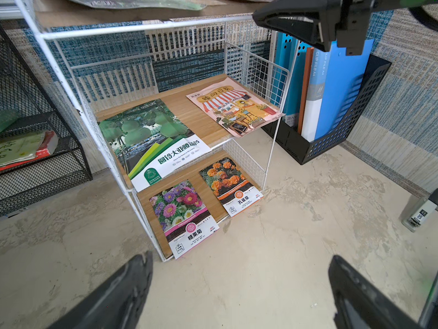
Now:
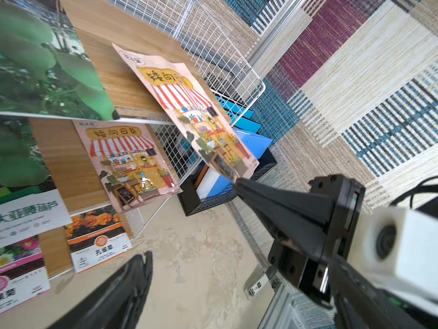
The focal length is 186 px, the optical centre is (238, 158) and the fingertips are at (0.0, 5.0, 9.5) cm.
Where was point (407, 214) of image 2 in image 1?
out of view
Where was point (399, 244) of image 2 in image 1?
out of view
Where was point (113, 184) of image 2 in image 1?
[228, 123]
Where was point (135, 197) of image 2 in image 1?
[247, 126]
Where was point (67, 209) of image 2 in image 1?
[205, 143]
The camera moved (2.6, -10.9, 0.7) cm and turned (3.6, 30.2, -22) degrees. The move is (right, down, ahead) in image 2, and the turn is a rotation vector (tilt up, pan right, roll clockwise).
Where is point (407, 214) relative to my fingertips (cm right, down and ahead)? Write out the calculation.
In image 1: out of view, so can't triangulate
Depth by eye: about 8.6 cm
Right of the camera: about 7.9 cm
Down from the camera: about 2.4 cm
From the fingertips = (right, down, depth) - fingertips = (7.9, 2.4, 8.6) - (0.0, 5.0, 9.5) = (7.9, -2.6, -0.9) cm
Between the fingers? no
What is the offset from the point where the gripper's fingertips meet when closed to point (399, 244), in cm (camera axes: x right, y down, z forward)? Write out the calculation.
In image 1: out of view, so can't triangulate
Depth by eye: about 8.3 cm
Right of the camera: about 7.3 cm
Down from the camera: about 3.6 cm
From the fingertips = (right, down, depth) - fingertips = (7.3, 3.6, 8.3) - (0.0, 5.0, 9.5) = (7.3, -1.4, -1.2) cm
Between the fingers? no
